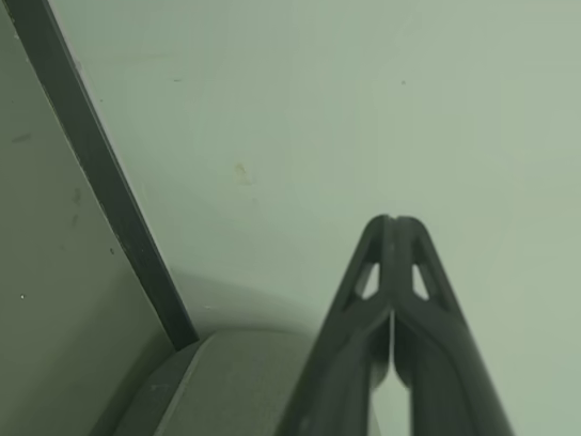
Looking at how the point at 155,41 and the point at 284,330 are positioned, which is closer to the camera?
the point at 155,41

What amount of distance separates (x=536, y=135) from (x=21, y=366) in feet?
2.114

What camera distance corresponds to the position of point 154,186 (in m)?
0.723

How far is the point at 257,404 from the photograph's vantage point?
28.14 inches

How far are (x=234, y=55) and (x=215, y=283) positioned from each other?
0.347 meters

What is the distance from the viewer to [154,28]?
0.598 metres

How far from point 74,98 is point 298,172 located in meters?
0.281

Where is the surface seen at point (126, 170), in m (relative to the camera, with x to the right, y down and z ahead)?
(-0.207, -0.061, 0.720)

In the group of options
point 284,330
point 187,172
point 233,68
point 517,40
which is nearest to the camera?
point 517,40

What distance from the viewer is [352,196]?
2.146 feet

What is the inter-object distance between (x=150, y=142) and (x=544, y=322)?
22.99 inches

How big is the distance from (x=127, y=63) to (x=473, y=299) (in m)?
0.528

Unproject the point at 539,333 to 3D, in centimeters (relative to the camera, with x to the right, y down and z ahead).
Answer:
(36.2, 17.1, 70.5)

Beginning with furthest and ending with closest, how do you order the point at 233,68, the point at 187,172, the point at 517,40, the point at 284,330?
the point at 284,330
the point at 187,172
the point at 233,68
the point at 517,40

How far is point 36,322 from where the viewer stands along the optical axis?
674 mm

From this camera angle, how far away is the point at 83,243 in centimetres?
75.0

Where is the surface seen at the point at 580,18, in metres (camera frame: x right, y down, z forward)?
(0.289, -0.201, 0.474)

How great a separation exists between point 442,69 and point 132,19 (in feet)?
1.119

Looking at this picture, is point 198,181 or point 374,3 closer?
point 374,3

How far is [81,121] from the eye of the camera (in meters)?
0.691

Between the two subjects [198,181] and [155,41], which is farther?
[198,181]

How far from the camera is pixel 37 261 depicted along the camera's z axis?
2.225 feet

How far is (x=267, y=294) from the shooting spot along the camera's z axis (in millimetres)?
784
